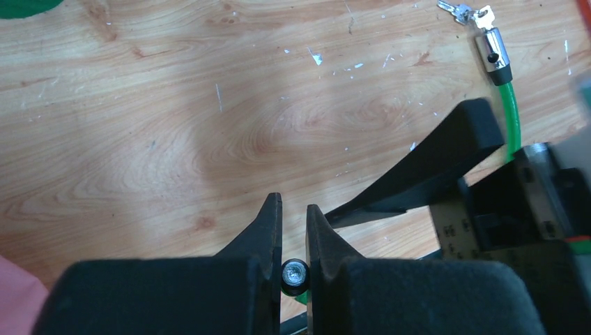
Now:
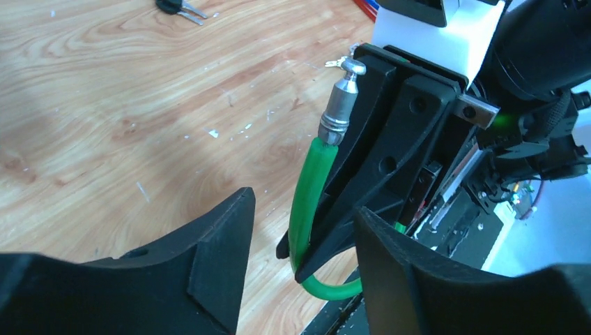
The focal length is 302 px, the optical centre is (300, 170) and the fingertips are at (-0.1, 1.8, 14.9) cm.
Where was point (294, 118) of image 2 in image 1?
[413, 76]
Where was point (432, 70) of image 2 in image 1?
out of view
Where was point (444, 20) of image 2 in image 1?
out of view
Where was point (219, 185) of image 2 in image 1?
[300, 123]
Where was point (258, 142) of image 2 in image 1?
[362, 89]
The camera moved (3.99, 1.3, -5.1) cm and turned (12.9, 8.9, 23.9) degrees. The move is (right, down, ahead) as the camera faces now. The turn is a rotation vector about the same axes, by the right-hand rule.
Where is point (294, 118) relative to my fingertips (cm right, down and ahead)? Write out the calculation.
In image 1: (413, 76)
Lens distortion: small
With the camera's turn undone = (413, 76) rotated by (-12.9, -8.9, -23.9) degrees = (329, 122)
Disparity in x = 329 - 294 = 35 px
Pixels from centre = 329 - 300 = 29 px
Depth = (focal length · move right - pixels from centre · move ahead) / disparity = (302 · 3.99 - 29 · (-5.1)) / 35 = (1204.98 - (-147.9)) / 35 = 1352.88 / 35 = 38.7 cm
Right of the camera = (x - centre x) · depth / focal length = (294 - 300) · 38.7 / 302 = -0.8 cm
Down from the camera = (y - centre y) · depth / focal length = (118 - 170) · 38.7 / 302 = -6.7 cm
From the fingertips = (right, down, depth) - fingertips = (-0.8, -6.7, 38.7) - (-0.1, 1.8, 14.9) = (-0.7, -8.5, 23.8) cm
Would the fingertips close on that exact spot? no
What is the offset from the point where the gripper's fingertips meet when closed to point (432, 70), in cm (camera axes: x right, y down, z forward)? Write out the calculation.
In image 1: out of view, so can't triangulate
Estimated depth ≈ 15.1 cm
Right of the camera = (x - centre x) · depth / focal length = (432 - 300) · 15.1 / 302 = 6.6 cm
Down from the camera = (y - centre y) · depth / focal length = (70 - 170) · 15.1 / 302 = -5.0 cm
From the fingertips = (right, down, depth) - fingertips = (6.6, -5.0, 15.1) - (-0.1, 1.8, 14.9) = (6.7, -6.8, 0.2) cm
Would the fingertips close on that exact spot? no
